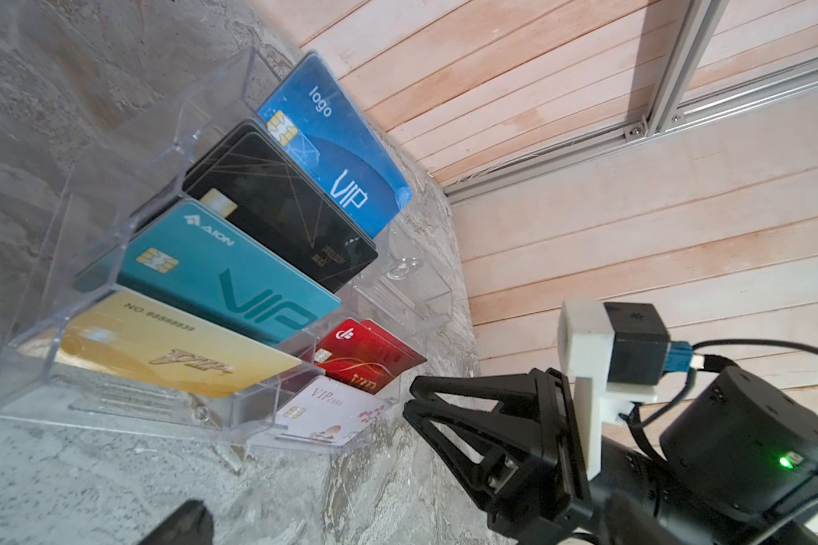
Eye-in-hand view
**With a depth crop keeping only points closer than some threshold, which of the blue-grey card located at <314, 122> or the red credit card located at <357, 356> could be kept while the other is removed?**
the blue-grey card

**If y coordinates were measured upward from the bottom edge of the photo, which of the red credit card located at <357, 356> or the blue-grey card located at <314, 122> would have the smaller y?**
the red credit card

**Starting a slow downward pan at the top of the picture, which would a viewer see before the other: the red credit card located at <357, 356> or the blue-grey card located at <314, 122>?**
the blue-grey card

